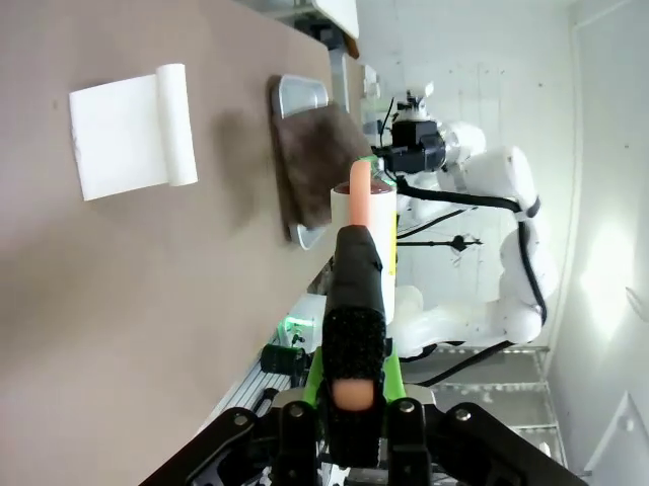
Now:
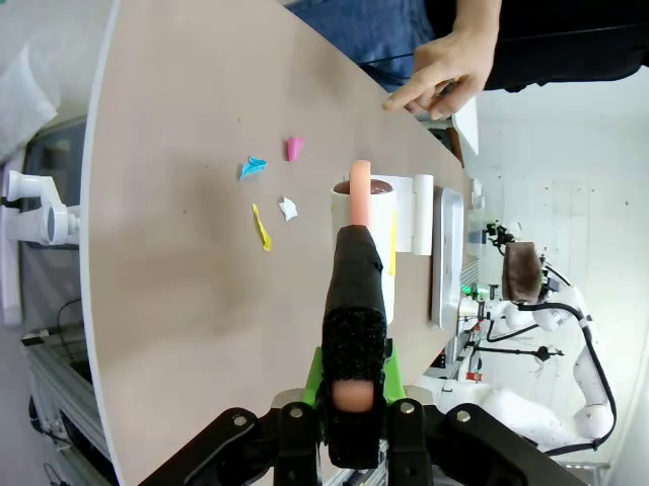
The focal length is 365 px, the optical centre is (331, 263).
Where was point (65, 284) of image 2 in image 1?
out of view
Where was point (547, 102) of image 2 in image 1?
out of view
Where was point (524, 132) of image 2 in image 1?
[423, 16]
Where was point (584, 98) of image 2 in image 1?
out of view
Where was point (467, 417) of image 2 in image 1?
on the gripper
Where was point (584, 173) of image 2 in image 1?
[491, 56]
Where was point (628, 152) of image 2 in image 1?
[539, 35]
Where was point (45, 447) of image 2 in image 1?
out of view
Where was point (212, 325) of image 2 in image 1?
out of view
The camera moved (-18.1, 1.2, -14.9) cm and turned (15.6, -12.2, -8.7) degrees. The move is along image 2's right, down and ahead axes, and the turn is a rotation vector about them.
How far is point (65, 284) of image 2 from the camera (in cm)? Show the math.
Match in image 1: out of view, so can't triangulate
Depth by eye ~ 85.3 cm
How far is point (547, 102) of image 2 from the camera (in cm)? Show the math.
Match in image 1: out of view, so can't triangulate
Depth by eye ~ 337.2 cm
